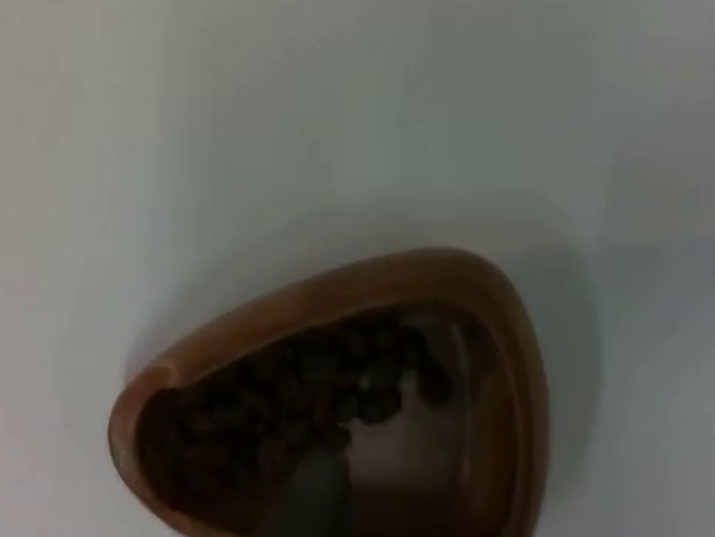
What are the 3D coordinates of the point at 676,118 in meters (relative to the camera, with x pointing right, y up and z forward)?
(0.075, 0.035, 0.201)

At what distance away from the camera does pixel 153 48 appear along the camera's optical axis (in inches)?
7.93

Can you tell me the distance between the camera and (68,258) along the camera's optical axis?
20.6 centimetres

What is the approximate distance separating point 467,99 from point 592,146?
31 mm

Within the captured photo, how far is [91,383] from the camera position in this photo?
209 mm

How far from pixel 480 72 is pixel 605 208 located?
44mm

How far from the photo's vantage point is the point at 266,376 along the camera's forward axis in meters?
0.20

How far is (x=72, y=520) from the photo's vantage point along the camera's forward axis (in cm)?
21.3

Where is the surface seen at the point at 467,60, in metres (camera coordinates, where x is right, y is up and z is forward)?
(0.026, 0.048, 0.201)

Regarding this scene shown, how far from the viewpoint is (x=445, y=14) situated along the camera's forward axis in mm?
200

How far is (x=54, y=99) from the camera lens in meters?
0.20

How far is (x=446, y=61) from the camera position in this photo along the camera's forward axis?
20.1 centimetres

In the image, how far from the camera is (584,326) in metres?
0.21

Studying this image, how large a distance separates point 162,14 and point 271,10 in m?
0.03

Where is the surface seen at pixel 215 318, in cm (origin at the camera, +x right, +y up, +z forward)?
(-3.4, -1.2, 20.6)

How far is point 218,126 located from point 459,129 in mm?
56

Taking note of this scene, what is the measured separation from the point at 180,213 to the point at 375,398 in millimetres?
64

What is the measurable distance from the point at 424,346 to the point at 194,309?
0.182 feet
